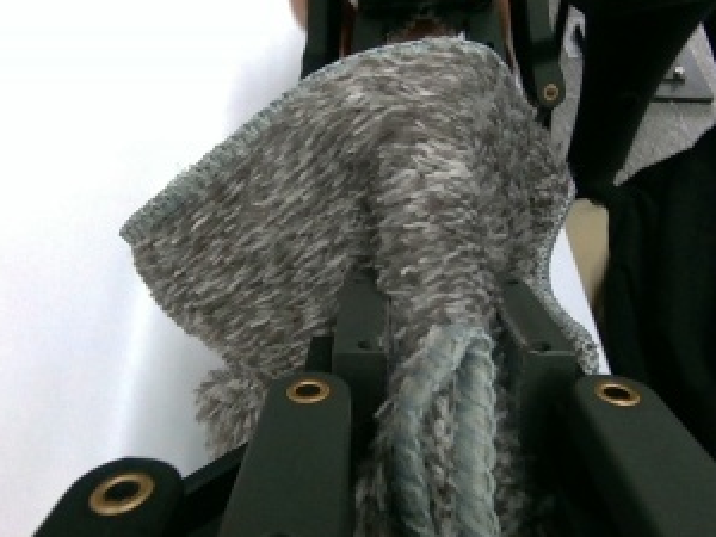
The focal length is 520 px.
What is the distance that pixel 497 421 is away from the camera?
0.079 meters

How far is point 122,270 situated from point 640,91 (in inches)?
17.01

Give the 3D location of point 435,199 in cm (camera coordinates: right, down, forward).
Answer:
(1.3, -1.2, 8.8)

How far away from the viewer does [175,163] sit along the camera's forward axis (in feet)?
0.894

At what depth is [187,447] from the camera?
8.01 inches

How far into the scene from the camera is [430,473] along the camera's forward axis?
2.85 inches

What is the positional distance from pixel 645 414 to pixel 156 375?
0.642 feet

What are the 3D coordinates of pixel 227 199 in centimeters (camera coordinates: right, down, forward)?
(-2.6, -1.4, 10.6)

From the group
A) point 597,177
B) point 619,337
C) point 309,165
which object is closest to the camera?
point 309,165

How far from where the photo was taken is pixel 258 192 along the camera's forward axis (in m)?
0.104

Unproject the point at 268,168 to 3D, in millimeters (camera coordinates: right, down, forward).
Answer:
(-17, -20, 102)

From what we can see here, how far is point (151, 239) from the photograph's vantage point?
11.1cm

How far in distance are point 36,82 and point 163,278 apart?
254 mm

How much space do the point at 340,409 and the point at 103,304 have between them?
0.651ft

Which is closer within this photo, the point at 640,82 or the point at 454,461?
the point at 454,461

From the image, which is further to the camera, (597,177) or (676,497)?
(597,177)

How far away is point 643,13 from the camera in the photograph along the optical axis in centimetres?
36.2

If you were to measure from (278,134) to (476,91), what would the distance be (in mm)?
39

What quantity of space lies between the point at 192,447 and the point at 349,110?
0.159m

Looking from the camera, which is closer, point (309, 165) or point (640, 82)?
point (309, 165)

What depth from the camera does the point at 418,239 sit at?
3.46 inches

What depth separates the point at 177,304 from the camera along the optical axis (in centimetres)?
11.5

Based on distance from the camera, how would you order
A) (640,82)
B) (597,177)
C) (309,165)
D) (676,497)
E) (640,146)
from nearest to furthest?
(676,497) < (309,165) < (640,82) < (597,177) < (640,146)
